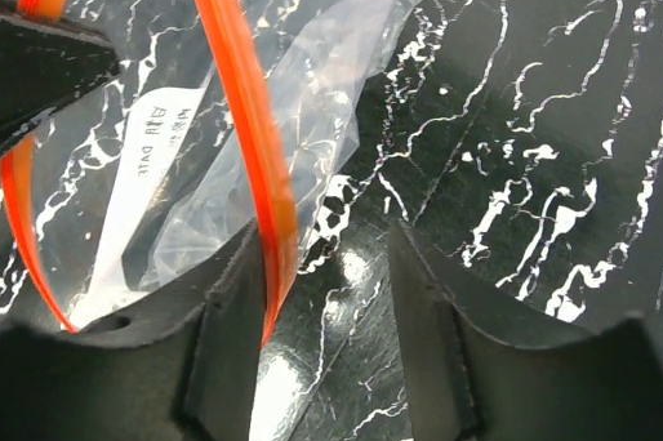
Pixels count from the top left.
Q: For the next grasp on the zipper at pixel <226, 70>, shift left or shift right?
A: Left.
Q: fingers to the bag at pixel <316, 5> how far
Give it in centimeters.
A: 24.5 cm.
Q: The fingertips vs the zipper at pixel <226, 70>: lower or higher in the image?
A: Lower.
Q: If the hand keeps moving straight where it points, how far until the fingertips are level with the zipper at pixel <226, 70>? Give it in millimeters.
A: 10 mm.
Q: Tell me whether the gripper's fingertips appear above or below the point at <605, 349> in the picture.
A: Above.
